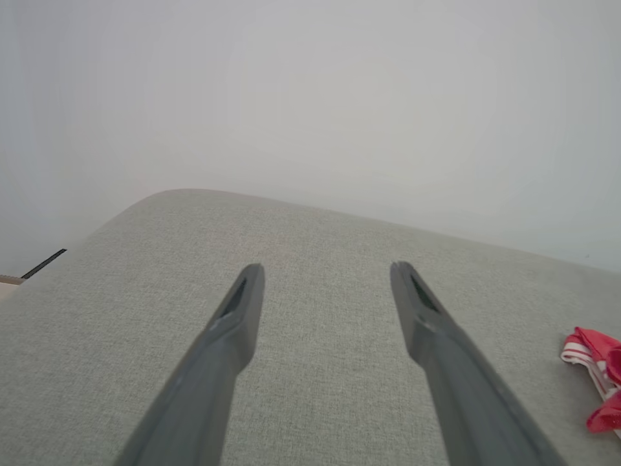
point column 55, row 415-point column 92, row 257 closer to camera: Point column 55, row 415
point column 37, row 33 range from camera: 556 millimeters
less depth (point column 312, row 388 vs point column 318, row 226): Point column 312, row 388
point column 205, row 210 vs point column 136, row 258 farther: Point column 205, row 210
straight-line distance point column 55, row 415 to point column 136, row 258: 163 millimeters
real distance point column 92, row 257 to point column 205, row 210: 141 millimeters
